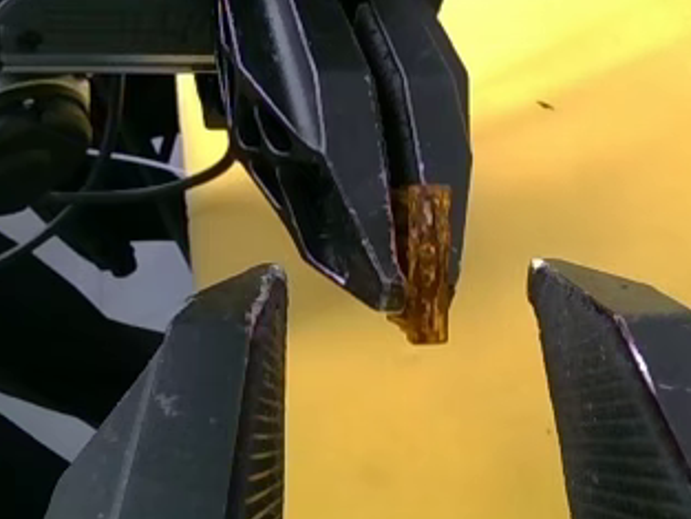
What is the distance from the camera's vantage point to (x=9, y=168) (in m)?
0.294

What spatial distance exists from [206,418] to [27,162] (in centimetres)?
25.3

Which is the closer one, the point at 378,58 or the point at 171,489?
the point at 171,489

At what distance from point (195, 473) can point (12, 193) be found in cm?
26.6

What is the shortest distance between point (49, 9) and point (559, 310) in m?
0.092

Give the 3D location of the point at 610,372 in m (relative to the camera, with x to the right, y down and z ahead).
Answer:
(0.024, 0.010, 0.078)

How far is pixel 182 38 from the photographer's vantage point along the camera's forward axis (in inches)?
5.61

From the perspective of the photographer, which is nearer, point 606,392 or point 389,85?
point 606,392

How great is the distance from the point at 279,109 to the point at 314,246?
0.018 meters

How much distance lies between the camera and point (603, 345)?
8.0 centimetres

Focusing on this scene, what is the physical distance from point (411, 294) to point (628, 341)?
1.15 inches

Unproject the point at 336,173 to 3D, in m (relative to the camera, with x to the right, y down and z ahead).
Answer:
(-0.001, -0.010, 0.101)

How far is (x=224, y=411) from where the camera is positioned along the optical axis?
0.068 meters

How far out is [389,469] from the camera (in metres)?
0.259

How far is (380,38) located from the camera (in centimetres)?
12.3

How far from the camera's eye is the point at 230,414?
0.067 metres

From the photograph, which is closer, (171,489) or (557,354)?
(171,489)

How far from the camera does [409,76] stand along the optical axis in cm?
11.6

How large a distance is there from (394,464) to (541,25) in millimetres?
182

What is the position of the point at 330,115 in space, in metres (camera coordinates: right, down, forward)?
(-0.002, -0.018, 0.106)

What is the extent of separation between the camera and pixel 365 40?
4.93 inches
